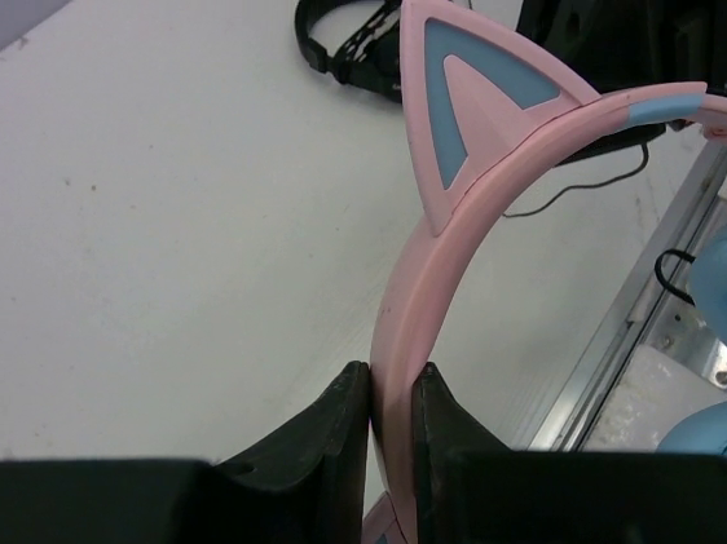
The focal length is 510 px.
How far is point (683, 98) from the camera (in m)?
0.119
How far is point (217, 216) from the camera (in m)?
0.498
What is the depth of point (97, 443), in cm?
41.8
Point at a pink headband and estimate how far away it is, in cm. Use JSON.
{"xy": [498, 110], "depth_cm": 10.9}
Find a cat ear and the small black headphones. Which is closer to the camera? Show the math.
Cat ear: at (483, 87), depth: about 10.9 cm
Small black headphones: at (365, 61), depth: about 52.4 cm
Compare the depths: 10.9 < 52.4
Closer: cat ear
